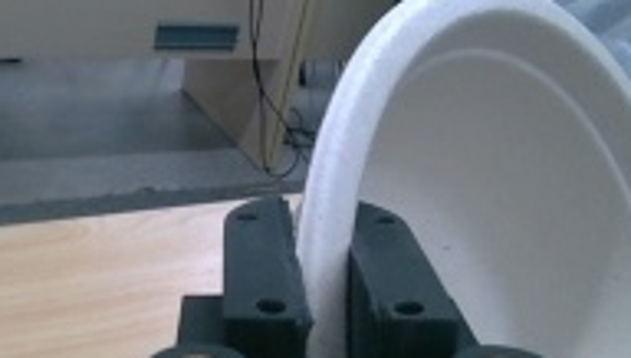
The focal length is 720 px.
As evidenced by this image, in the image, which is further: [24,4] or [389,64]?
[24,4]

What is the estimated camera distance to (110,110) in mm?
2089

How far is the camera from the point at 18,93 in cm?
202.2

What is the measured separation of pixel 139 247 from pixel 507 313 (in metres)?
0.36

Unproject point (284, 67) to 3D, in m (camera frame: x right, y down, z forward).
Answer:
(-0.085, -0.283, 1.841)

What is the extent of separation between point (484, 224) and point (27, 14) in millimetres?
1438

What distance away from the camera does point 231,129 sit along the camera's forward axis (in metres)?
2.07

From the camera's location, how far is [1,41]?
1.44m

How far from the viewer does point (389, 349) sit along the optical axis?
0.258 ft

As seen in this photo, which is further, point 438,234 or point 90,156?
point 90,156

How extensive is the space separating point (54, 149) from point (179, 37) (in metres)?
0.46

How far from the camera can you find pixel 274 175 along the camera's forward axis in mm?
1943

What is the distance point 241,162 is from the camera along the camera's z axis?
198.4cm

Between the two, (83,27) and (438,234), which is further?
(83,27)

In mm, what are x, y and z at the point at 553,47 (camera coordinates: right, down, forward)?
(58, -32, 184)

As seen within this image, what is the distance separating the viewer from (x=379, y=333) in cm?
7.9

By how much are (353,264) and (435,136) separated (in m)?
0.09

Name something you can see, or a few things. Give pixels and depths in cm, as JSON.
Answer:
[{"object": "bowl", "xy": [527, 254], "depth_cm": 19.9}]
